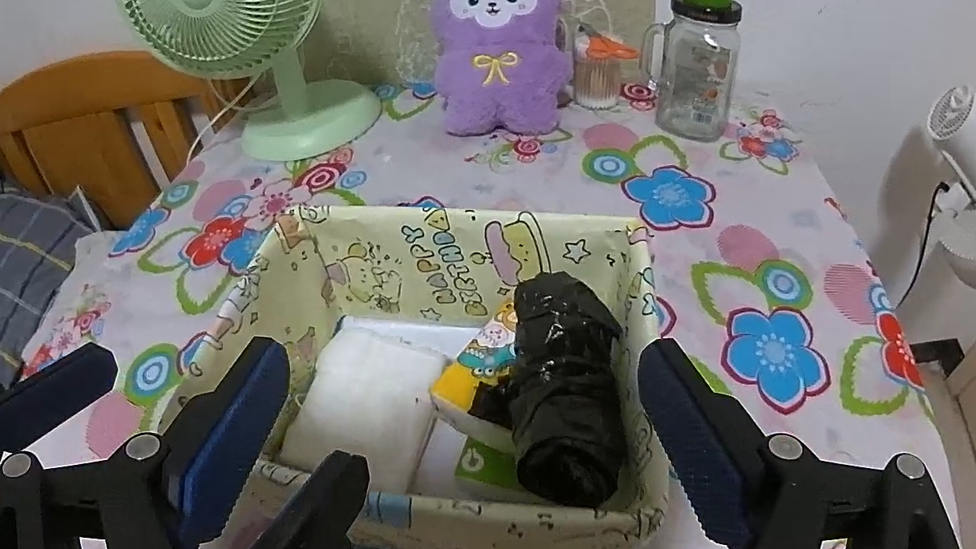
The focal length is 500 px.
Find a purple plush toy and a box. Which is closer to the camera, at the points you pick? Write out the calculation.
Purple plush toy: pixel (499, 39), depth ≈ 46.4 cm
Box: pixel (635, 532), depth ≈ 12.5 cm
Compare the depths: 12.5 < 46.4
Closer to the camera: box
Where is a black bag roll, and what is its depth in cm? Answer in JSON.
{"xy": [567, 384], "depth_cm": 18.2}
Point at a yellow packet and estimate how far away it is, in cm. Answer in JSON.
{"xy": [479, 368], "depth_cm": 22.3}
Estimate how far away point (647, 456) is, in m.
0.14
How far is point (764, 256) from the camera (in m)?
0.33
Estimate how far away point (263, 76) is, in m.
0.67
